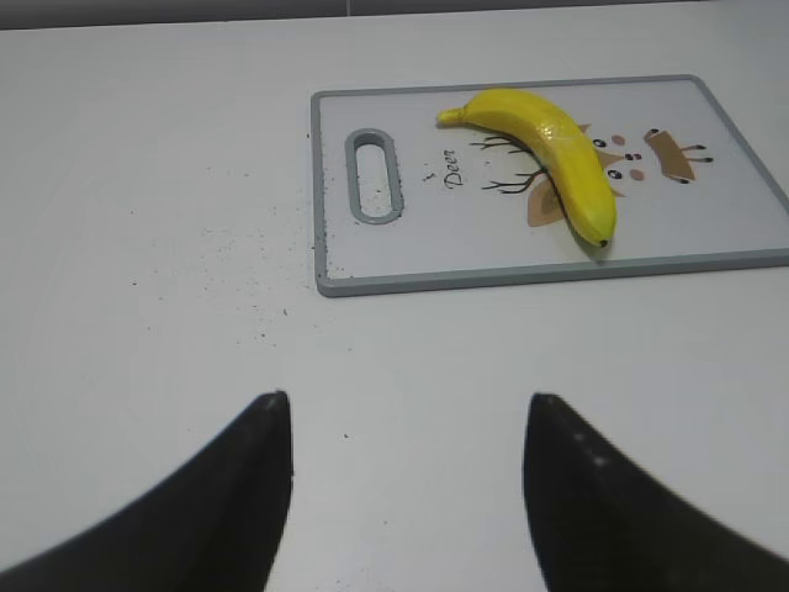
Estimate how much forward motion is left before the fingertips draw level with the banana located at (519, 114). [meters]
0.400 meters in the pointing direction.
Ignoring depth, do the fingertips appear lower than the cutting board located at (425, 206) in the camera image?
Yes.
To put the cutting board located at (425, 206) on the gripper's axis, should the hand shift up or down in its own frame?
Move down.
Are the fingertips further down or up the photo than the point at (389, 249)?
In the photo, the fingertips appear further down.
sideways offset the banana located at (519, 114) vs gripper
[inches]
Looks like 3.7 inches to the right.
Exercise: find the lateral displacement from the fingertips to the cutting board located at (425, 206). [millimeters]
17 millimeters to the right, roughly.
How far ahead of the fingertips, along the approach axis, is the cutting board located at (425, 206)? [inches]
Something like 13.8 inches.
